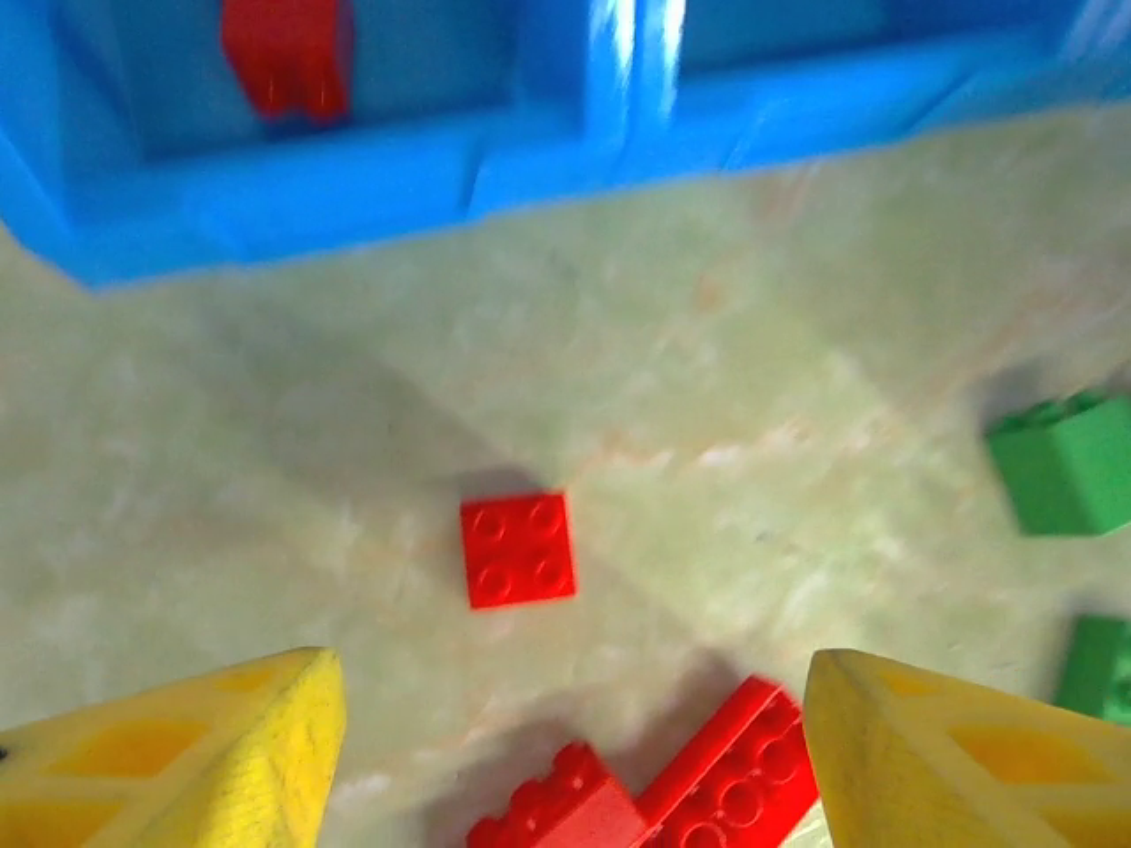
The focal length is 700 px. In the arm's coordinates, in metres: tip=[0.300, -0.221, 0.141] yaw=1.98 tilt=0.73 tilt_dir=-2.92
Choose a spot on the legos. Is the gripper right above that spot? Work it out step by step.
Legos: at (518, 550)
Where the gripper would land: (514, 602)
Offset right in the image ≈ 0.001 m
Offset up in the image ≈ 0.015 m
Image right, in the arm's axes = (cos(yaw), sin(yaw)) = (cos(1.98), sin(1.98)) = (-0.398, 0.917)
Image up, in the arm's axes = (-sin(yaw), cos(yaw)) = (-0.917, -0.398)
Move = offset right · image right + offset up · image up = 0.001 · (-0.398, 0.917) + 0.015 · (-0.917, -0.398) = (-0.014, -0.005) m
New position = tip + move = (0.300, -0.221) + (-0.014, -0.005) = (0.286, -0.226) m
Distance to move = √((-0.014)² + (-0.005)²) = 0.015 m
Lined up (within 0.02 m)? 0.015 < 0.02, so yes
